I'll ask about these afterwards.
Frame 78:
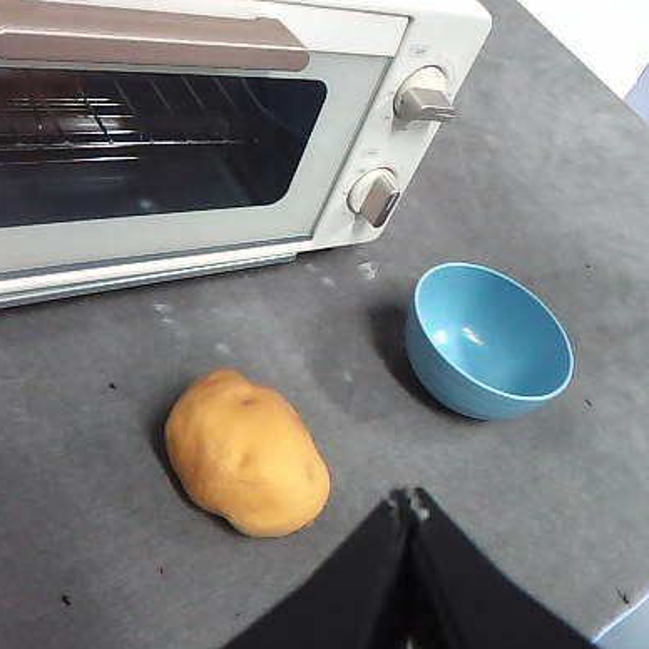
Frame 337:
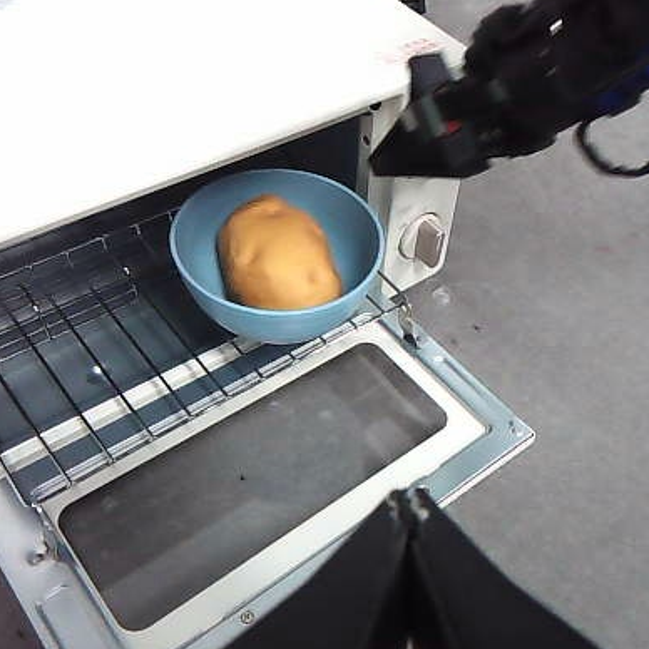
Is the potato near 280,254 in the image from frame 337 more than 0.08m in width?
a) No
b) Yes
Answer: a
